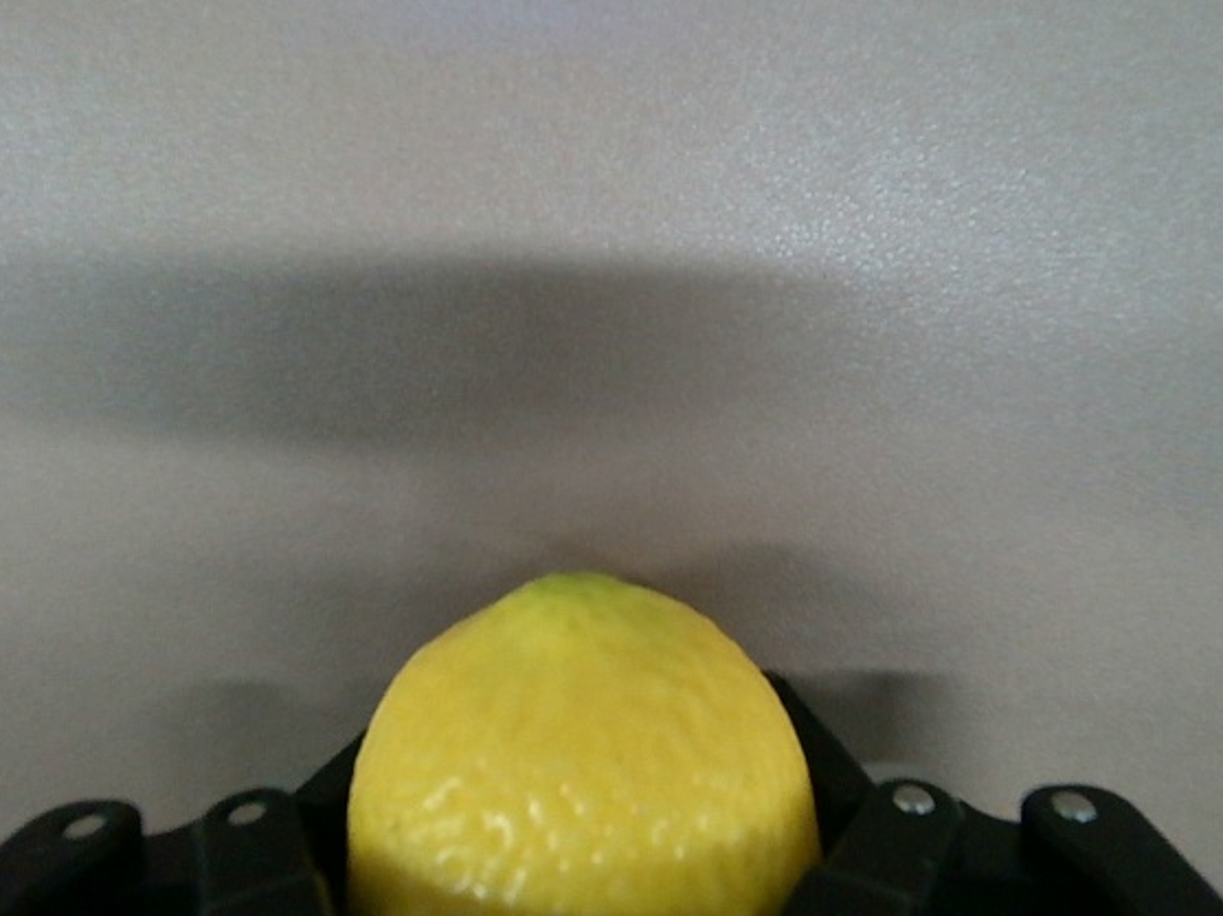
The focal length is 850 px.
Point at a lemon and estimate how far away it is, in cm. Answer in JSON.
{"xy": [576, 752], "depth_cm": 10.1}
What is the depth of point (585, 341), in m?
0.142
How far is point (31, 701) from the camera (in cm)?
15.3
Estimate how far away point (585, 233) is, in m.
0.139
